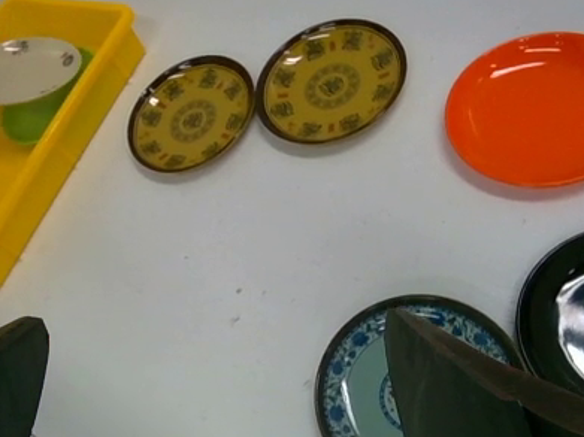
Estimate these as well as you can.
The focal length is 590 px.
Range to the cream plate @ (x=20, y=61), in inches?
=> 27.2 inches.
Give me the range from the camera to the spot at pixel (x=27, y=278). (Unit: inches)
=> 24.2 inches.
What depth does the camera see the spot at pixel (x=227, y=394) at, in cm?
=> 48.3 centimetres.
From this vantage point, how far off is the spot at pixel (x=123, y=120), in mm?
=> 678 millimetres.
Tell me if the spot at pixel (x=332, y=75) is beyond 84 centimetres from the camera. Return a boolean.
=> False
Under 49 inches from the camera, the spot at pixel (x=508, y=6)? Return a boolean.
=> True
